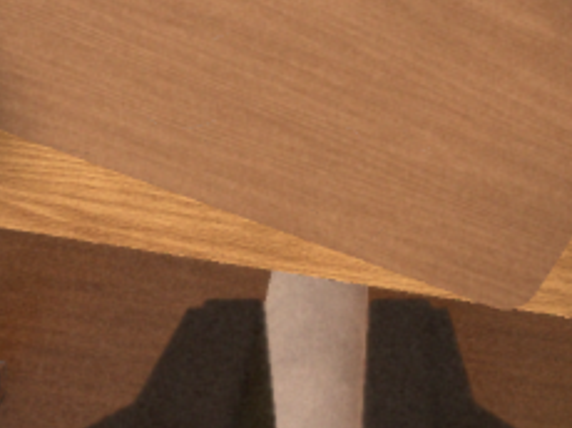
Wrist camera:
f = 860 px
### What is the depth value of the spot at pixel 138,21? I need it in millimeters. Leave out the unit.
368

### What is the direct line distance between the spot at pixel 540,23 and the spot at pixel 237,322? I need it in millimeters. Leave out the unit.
290

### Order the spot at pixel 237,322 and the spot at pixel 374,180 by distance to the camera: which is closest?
spot at pixel 237,322

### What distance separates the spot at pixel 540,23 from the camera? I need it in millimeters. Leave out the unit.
346

